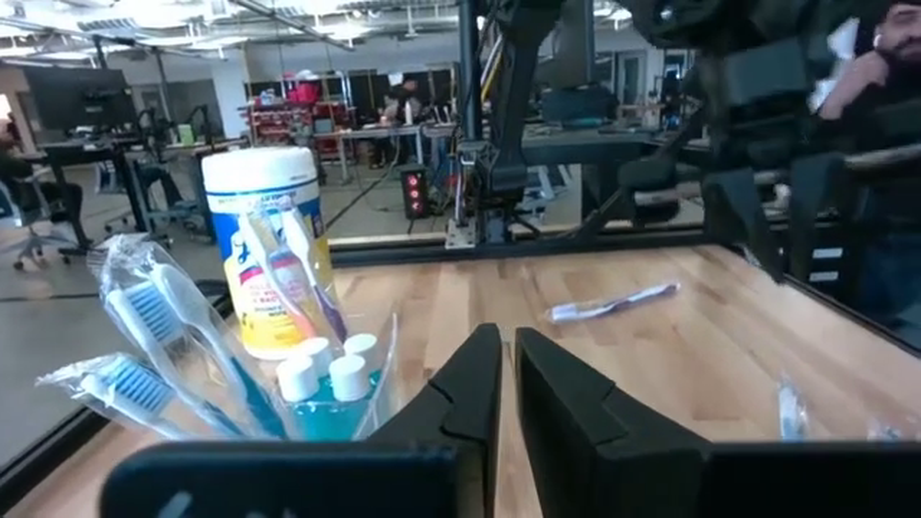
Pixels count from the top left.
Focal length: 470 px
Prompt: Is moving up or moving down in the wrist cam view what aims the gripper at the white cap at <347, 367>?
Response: down

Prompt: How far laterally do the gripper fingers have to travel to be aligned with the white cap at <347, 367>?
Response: 3.4 inches to the left

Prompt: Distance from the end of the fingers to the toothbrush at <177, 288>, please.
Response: 6.8 inches

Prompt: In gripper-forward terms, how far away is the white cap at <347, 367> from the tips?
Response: 6.3 inches

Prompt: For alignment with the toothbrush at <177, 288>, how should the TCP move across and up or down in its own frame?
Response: 5.6 inches to the left, 1.1 inches down

